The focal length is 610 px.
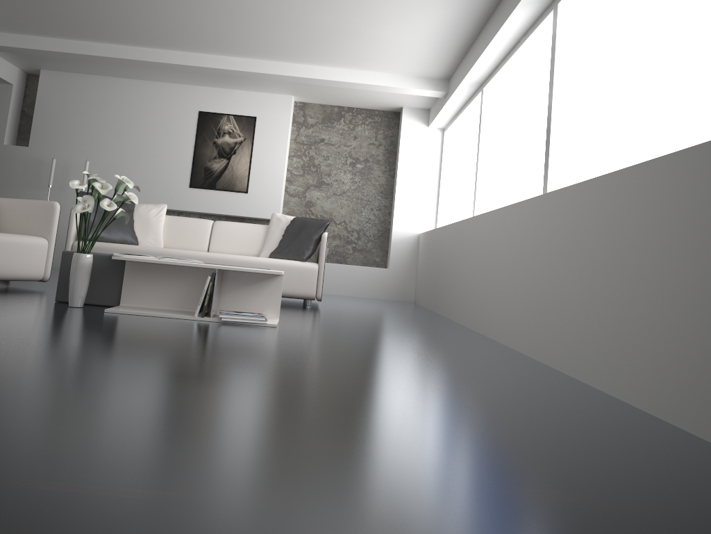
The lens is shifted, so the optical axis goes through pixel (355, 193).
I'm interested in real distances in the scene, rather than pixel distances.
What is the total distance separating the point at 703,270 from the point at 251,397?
138 cm

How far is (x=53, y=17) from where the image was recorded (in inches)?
235

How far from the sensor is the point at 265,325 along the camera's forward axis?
3503mm

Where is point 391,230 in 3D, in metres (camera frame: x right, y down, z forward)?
(0.47, 0.48, 7.87)

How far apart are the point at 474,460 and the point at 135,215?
5.08 m

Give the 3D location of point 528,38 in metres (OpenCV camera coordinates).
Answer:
(1.30, -1.16, 4.60)

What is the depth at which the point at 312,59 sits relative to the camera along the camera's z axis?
6.47 meters

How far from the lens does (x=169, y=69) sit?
24.1ft

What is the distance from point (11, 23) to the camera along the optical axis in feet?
20.5

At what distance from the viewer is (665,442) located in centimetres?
166

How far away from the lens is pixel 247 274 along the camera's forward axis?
150 inches

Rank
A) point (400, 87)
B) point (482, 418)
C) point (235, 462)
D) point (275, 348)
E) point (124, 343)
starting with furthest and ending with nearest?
point (400, 87) > point (275, 348) > point (124, 343) > point (482, 418) > point (235, 462)

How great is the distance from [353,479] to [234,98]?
23.6 ft

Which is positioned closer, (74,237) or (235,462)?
(235,462)

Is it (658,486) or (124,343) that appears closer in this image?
(658,486)

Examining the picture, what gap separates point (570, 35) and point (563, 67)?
23cm

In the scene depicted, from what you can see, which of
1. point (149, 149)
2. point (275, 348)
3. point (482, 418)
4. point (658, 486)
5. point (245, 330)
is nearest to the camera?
point (658, 486)

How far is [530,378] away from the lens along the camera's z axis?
8.32 feet

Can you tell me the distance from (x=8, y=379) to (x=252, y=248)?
425cm

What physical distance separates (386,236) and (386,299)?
2.79ft

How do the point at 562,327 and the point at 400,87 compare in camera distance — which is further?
the point at 400,87

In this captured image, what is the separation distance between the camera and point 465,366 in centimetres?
271

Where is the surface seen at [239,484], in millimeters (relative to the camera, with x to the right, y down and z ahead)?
(-203, 507, 1067)
